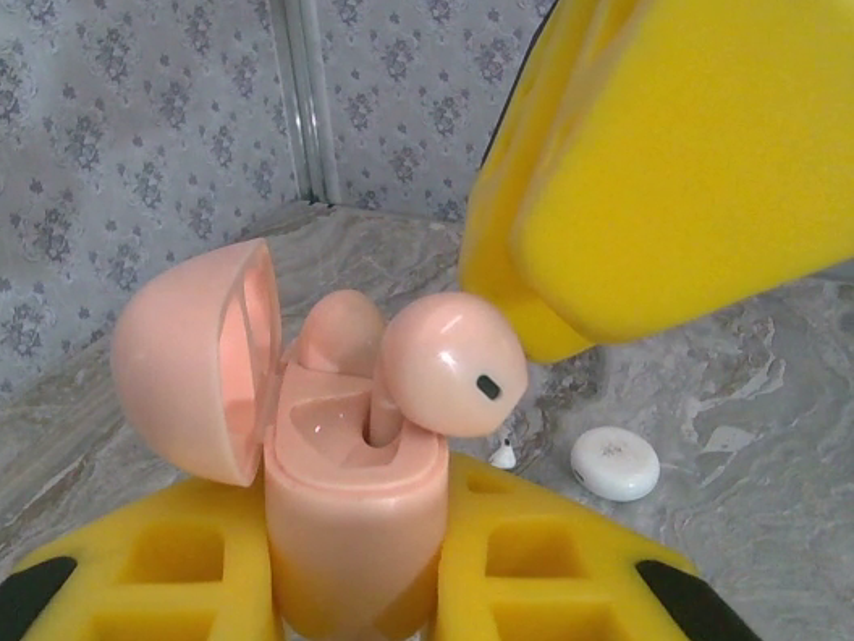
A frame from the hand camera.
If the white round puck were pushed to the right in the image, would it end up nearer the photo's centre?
no

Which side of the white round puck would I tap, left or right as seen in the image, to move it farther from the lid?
left

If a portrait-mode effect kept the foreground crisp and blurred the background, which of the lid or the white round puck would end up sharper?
the lid

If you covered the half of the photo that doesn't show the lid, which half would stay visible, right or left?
left

